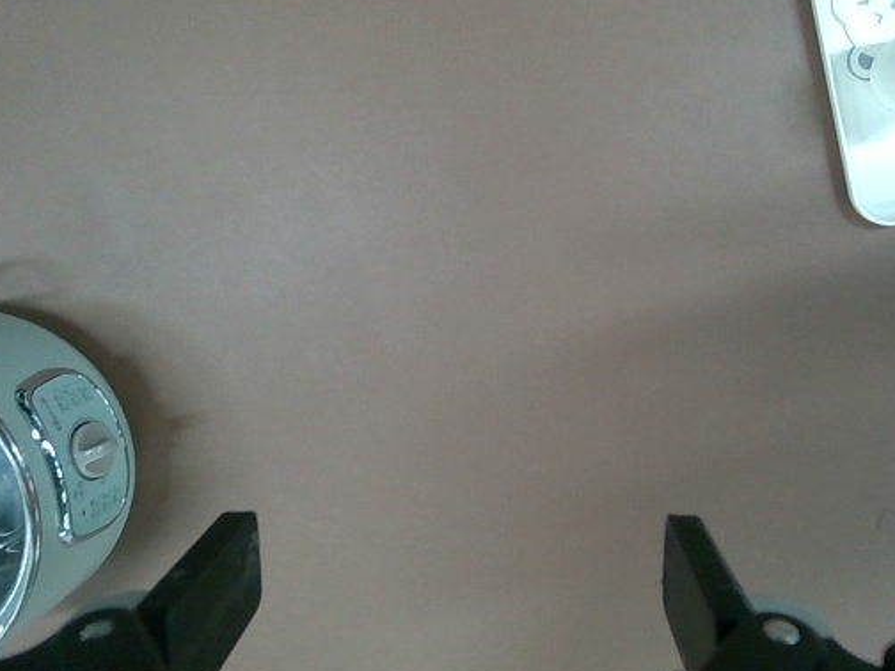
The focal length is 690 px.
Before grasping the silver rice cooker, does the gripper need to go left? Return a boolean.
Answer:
true
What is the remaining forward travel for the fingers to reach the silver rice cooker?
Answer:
0.272 m
